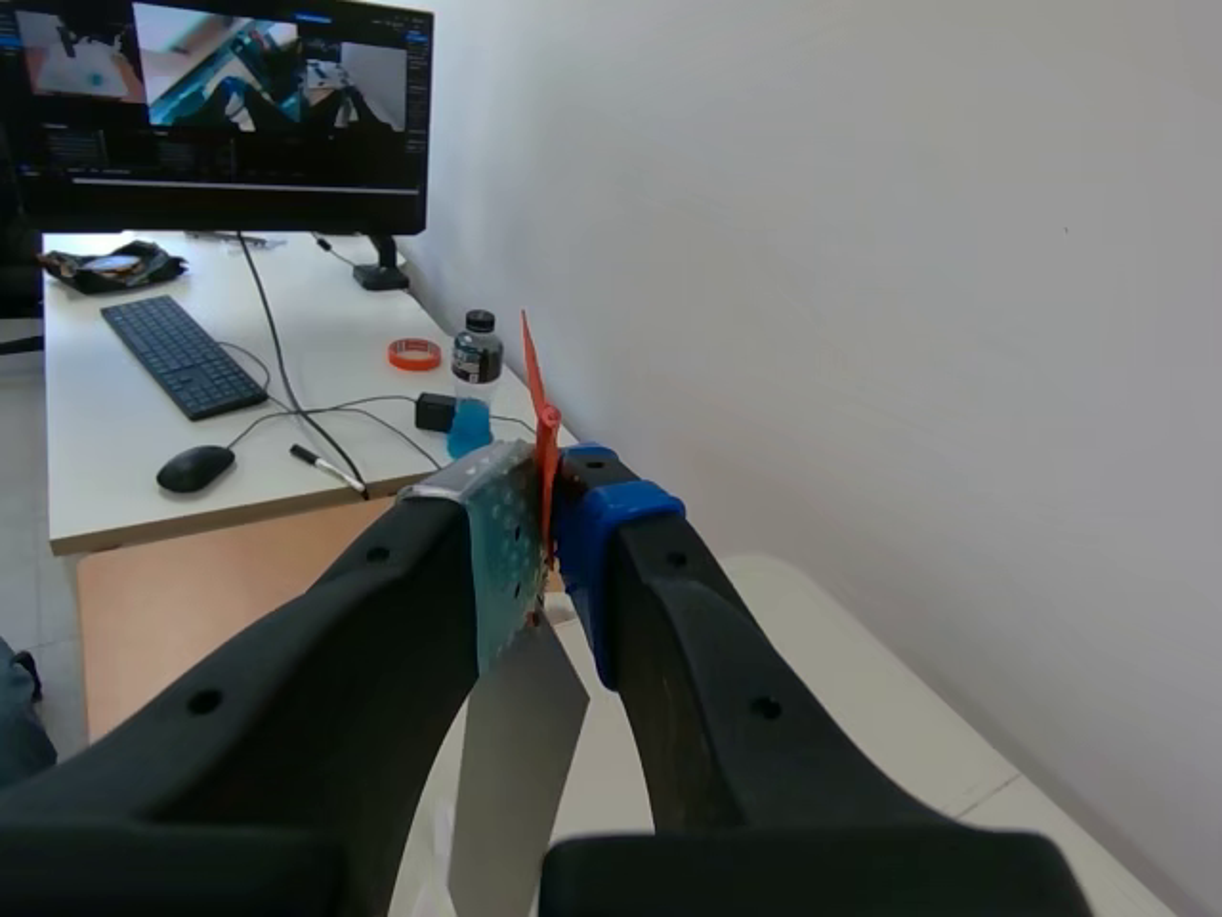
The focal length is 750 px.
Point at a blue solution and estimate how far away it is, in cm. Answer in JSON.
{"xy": [472, 415], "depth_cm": 110.8}
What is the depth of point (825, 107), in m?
0.736
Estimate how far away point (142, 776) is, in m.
0.055
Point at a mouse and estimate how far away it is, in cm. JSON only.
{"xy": [193, 469], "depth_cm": 95.9}
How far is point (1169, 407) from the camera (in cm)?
53.5
